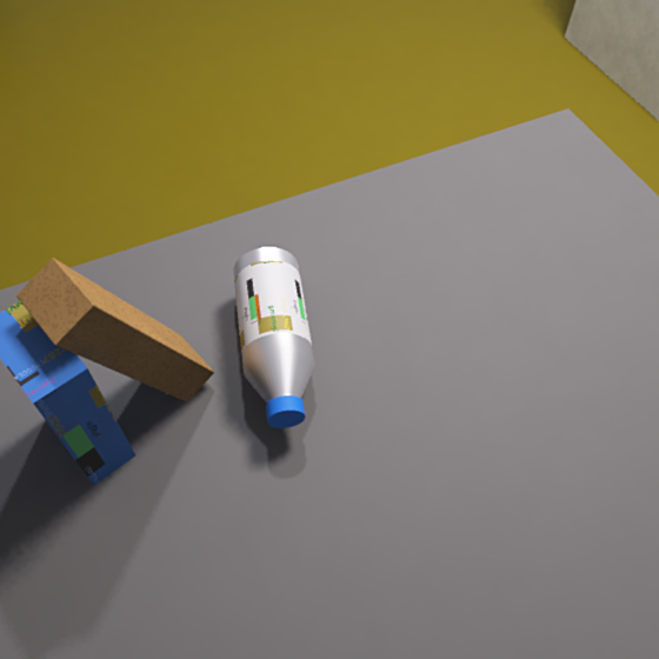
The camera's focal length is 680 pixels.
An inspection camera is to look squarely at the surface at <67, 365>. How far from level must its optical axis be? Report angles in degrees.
90 deg

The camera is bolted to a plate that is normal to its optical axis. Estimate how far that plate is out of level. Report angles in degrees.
34 deg

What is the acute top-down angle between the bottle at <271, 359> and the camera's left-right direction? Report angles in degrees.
81 deg

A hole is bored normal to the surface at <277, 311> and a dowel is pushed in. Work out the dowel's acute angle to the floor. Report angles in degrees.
82 deg

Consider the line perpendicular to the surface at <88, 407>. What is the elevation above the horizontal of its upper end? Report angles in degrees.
0 deg

